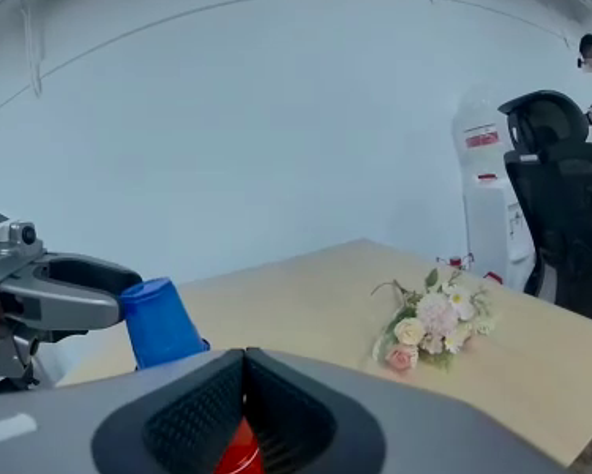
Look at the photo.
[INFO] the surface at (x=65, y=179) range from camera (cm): 86.7
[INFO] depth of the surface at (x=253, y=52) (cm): 99.9
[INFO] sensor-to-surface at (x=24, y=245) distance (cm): 12.8
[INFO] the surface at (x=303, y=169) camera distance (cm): 111.9
